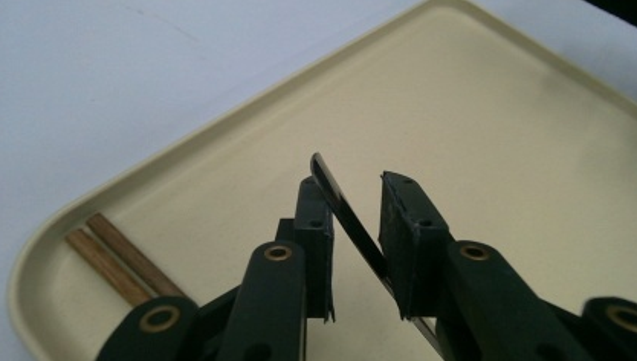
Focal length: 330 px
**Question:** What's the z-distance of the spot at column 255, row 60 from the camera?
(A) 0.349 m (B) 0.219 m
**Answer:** B

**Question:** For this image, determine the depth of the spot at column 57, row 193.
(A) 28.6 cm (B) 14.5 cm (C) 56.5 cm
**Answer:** B

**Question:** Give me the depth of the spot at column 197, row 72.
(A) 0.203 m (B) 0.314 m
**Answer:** A

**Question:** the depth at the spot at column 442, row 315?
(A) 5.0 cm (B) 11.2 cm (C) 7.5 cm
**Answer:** C

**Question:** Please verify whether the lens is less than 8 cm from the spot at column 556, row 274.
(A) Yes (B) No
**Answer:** B

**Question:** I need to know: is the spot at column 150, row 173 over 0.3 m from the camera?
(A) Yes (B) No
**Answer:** B

